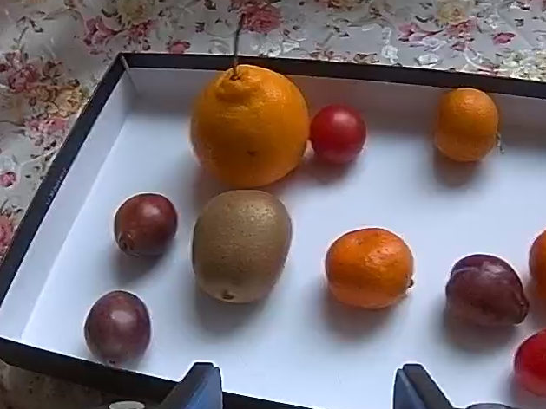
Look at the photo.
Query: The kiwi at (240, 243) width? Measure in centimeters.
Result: Somewhere near 4.8 cm.
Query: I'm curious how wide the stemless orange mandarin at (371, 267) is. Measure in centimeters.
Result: The stemless orange mandarin at (371, 267): about 4.3 cm.
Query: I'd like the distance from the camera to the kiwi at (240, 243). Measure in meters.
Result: Maybe 0.312 m.
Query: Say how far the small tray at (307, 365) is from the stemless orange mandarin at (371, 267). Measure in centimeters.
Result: Approximately 5.8 cm.
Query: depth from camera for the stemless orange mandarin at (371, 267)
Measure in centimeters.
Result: I'd say 30.8 cm.
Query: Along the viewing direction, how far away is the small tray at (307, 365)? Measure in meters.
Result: It's roughly 0.315 m from the lens.
